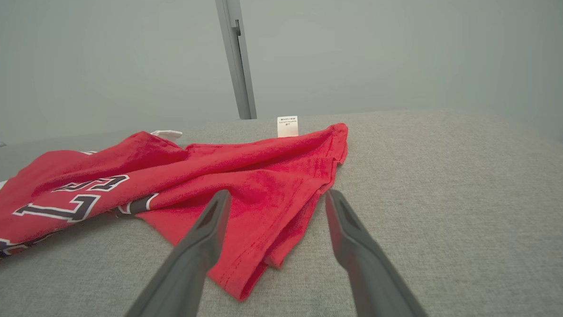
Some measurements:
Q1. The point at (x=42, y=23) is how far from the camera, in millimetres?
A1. about 605 millimetres

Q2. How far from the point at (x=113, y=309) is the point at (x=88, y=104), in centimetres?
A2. about 82.5 centimetres

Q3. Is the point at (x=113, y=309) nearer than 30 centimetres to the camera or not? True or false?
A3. true

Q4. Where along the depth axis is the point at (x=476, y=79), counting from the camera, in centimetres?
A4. about 60.9 centimetres

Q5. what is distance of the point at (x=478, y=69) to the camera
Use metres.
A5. about 0.597 metres

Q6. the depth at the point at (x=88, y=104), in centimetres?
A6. about 72.4 centimetres

